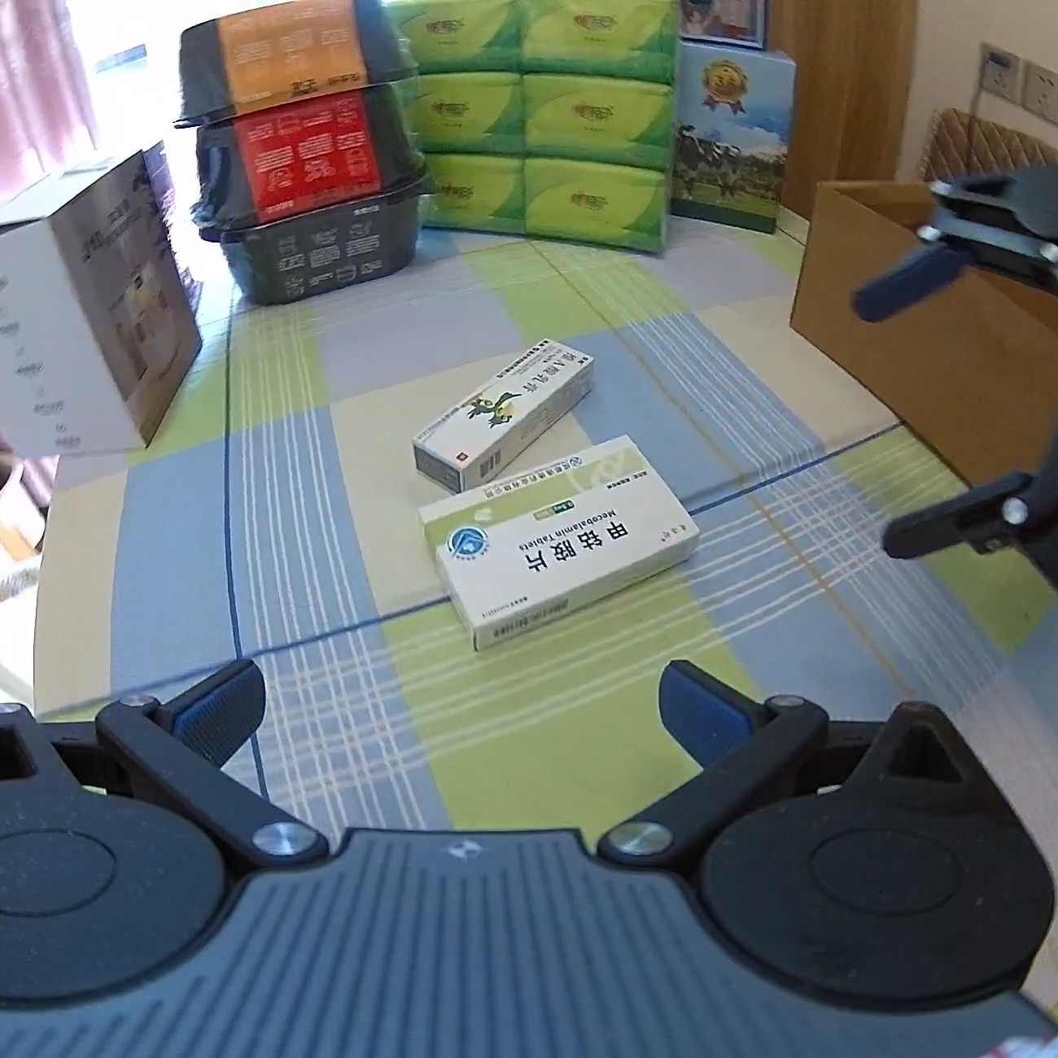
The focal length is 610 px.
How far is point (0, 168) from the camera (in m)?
0.83
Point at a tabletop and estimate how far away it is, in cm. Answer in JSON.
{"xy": [166, 521], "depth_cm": 32.8}
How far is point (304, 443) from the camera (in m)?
0.36
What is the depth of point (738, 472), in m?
0.32
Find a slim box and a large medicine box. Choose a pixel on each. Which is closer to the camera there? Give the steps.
Slim box: pixel (504, 415), depth ≈ 32.7 cm
Large medicine box: pixel (557, 540), depth ≈ 27.3 cm
Comparison: 27.3 < 32.7
Answer: large medicine box
